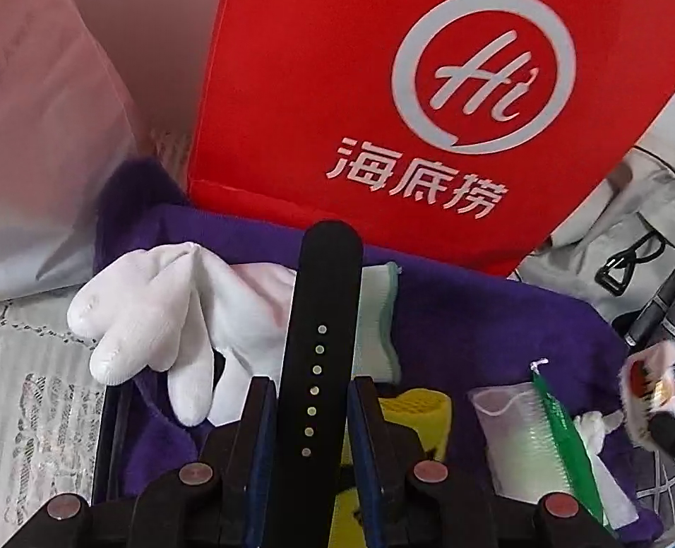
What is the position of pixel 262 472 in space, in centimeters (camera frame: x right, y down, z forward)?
(-1.6, 4.2, 8.4)

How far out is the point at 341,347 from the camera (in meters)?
0.130

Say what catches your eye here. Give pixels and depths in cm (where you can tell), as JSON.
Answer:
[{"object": "purple cloth", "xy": [493, 325], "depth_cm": 28.9}, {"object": "red paper bag", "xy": [430, 58], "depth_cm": 15.9}, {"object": "black watch strap", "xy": [317, 354], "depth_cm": 12.8}, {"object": "clear packet", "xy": [521, 438]}]

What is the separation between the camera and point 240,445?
0.085 m

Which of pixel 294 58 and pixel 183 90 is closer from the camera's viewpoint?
pixel 294 58

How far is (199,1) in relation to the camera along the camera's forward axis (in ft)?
0.712

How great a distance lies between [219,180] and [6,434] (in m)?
0.168

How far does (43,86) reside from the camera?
11.8 cm

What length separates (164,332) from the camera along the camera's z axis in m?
0.157

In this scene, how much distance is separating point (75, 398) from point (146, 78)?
0.205 m

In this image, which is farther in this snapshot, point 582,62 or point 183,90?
point 183,90

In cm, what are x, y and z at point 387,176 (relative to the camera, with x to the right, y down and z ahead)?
(2.5, -4.8, 21.3)

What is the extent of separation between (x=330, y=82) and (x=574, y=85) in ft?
0.374

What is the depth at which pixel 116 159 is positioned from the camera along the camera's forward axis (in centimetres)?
18.6

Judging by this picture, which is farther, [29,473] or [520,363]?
[520,363]

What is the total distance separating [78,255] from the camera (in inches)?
7.20

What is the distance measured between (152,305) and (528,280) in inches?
11.77

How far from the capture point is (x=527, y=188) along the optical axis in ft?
0.731
